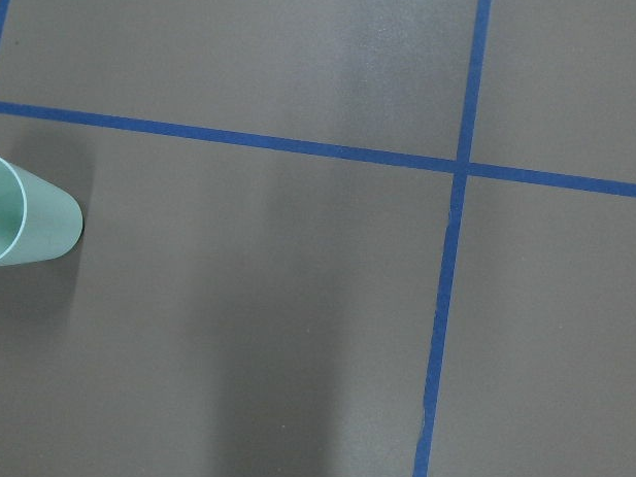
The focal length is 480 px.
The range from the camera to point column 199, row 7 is 396 millimeters.
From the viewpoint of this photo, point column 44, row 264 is 388 millimeters away.
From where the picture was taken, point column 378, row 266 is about 374 millimeters away.
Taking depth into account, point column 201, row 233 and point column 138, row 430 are 162 millimeters apart.
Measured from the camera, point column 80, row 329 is 383 millimeters away.
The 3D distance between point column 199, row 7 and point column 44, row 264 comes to 248 millimeters.
